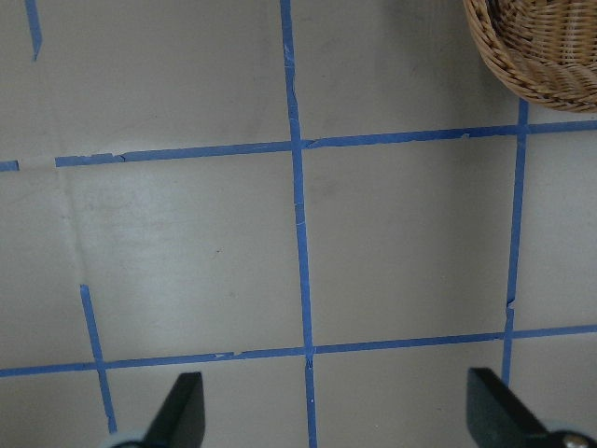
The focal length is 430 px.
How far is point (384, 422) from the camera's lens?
53.8 cm

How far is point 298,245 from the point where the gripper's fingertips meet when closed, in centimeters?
31.7

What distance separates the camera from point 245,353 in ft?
1.67

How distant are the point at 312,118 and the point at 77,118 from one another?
0.23m

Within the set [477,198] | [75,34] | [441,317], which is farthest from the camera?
[441,317]

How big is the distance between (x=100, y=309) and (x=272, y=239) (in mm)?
212

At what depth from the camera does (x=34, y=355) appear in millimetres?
503

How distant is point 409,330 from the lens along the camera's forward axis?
19.92 inches

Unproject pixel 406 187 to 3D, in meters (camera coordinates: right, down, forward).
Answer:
(0.112, -0.039, 0.461)

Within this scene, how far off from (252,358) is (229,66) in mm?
324

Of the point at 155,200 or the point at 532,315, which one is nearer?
the point at 155,200

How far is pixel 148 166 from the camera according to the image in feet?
1.47

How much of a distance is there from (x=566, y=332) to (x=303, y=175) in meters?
0.36

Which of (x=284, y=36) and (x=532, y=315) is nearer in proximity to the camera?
(x=284, y=36)

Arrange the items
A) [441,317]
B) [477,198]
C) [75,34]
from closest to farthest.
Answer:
[75,34] < [477,198] < [441,317]

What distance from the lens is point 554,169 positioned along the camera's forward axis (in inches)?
18.16

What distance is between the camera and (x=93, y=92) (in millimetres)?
429

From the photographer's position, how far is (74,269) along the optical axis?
477 mm

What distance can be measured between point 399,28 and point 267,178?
19.6 centimetres

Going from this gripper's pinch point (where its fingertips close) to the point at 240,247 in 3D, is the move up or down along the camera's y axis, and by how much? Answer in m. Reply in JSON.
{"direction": "up", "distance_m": 0.032}

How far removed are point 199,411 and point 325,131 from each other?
1.137 ft

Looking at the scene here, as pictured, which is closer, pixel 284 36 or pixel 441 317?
pixel 284 36

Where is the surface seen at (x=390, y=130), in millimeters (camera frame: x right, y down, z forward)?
(92, -96, 445)

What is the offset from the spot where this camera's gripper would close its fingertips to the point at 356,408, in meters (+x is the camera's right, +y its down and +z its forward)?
(0.057, 0.168, 0.371)

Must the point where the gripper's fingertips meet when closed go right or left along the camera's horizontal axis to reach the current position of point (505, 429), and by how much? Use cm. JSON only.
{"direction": "right", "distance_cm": 4.4}

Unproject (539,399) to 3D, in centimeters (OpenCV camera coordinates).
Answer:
(29.7, 21.7, 53.6)

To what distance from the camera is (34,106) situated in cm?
43.1
